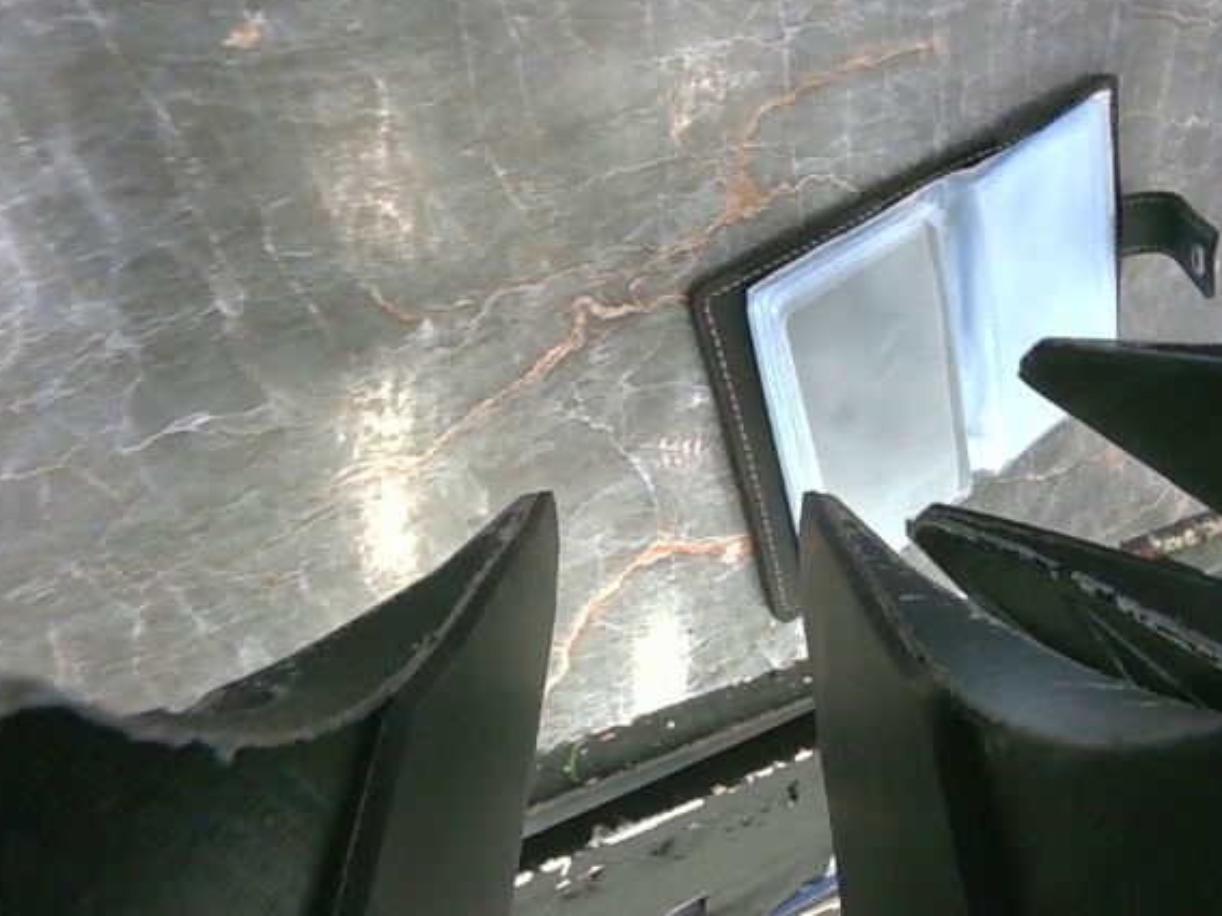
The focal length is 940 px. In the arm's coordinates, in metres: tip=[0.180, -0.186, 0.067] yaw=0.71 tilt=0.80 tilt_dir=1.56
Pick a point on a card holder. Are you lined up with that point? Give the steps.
Card holder: at (867, 324)
Where the gripper would land if lowered straight down: (517, 416)
Gap right in the picture ≈ 0.099 m
Gap up in the picture ≈ 0.007 m
Picture right, in the arm's axes = (cos(yaw), sin(yaw)) = (cos(0.71), sin(0.71)) = (0.758, 0.652)
Picture up, in the arm's axes = (-sin(yaw), cos(yaw)) = (-0.652, 0.758)
Move = gap right * picture right + gap up * picture up = 0.099 * (0.758, 0.652) + 0.007 * (-0.652, 0.758) = (0.070, 0.070) m
Goal = tip + move = (0.180, -0.186) + (0.070, 0.070) = (0.250, -0.116) m
Distance to move = sqrt(0.070^2 + 0.070^2) = 0.099 m
Lined up (within 0.02 m)? 0.099 >= 0.02, so no
